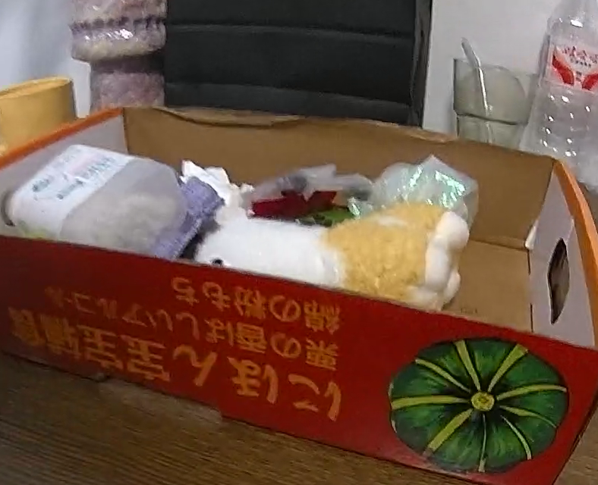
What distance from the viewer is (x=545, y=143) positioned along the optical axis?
52.9 centimetres

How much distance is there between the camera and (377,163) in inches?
15.04

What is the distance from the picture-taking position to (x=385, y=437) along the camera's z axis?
189 millimetres

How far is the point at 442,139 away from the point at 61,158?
0.769 ft

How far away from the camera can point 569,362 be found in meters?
0.153

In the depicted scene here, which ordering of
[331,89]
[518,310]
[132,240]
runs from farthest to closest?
[331,89], [518,310], [132,240]

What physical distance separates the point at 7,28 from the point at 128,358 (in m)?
0.771

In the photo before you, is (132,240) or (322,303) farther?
(132,240)

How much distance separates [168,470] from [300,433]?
0.171ft

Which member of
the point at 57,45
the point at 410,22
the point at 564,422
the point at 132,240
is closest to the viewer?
the point at 564,422

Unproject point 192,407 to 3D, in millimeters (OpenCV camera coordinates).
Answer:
(-44, 67, 221)

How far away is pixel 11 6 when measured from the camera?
740mm

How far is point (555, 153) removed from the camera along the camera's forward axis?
0.531 m

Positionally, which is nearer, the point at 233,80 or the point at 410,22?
the point at 410,22

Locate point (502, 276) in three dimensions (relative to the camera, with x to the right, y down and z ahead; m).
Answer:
(0.125, 0.017, 0.333)

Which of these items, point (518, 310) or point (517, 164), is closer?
point (518, 310)

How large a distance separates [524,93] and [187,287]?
0.466 meters

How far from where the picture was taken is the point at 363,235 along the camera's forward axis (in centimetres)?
24.0

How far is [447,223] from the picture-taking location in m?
0.270

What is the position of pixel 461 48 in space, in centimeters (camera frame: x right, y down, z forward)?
(17.1, -21.6, 56.9)

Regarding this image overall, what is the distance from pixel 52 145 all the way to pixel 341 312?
27.4 cm

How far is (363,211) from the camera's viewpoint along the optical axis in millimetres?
289

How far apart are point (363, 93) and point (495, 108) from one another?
0.133 m
